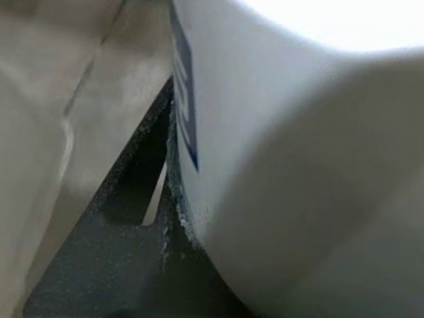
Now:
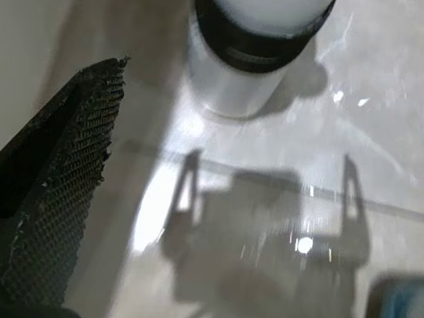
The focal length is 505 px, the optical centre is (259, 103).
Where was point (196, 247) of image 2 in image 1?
out of view
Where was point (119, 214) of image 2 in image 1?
out of view
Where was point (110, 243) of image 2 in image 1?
out of view
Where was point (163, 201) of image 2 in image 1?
out of view
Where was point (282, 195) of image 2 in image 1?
out of view
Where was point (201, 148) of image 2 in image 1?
out of view
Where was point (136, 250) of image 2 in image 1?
out of view
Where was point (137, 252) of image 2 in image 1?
out of view
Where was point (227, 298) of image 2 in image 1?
out of view
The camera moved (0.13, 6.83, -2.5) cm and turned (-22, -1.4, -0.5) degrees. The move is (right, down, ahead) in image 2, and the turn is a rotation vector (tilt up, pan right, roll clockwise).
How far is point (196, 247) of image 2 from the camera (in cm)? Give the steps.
In image 1: out of view, so can't triangulate
Depth by eye: about 32.9 cm
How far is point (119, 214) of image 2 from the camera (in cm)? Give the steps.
In image 1: out of view, so can't triangulate
Depth by eye: about 33.4 cm
